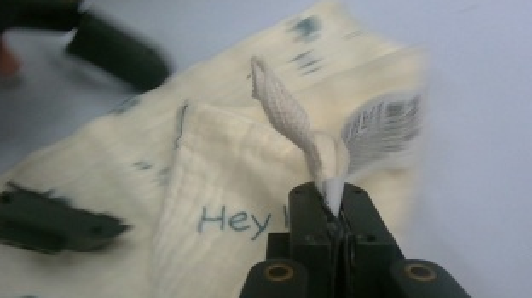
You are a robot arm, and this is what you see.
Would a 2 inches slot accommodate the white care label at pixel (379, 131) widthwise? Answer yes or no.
Yes.
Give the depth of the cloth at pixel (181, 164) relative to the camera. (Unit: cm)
It's roughly 16 centimetres from the lens.
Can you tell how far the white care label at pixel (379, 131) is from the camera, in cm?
It's 15 centimetres away.
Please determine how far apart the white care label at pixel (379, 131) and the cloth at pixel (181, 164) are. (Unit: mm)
Looks like 83 millimetres.
